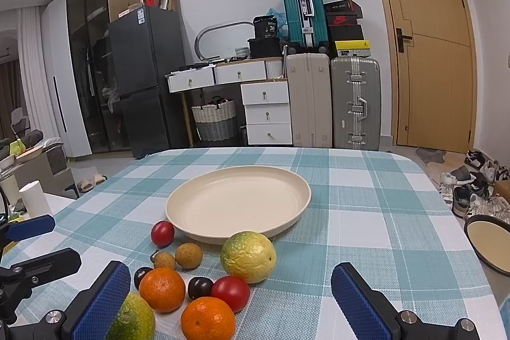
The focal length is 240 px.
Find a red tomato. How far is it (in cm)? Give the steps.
Pixel: (231, 289)
Opposite edges: (216, 280), (247, 302)
Apparent size = sqrt((247 - 216)**2 + (302 - 280)**2) = 38 px
Actual size ~ 3.3 cm
Depth = focal length * actual size / apparent size = 240 * 3.3 / 38 = 20.8 cm
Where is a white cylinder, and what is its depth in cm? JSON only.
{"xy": [32, 196], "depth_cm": 57.9}
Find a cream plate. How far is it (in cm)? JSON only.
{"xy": [222, 203], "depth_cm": 38.3}
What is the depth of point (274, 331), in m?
0.182
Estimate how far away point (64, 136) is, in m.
3.013
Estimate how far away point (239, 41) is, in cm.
205.1
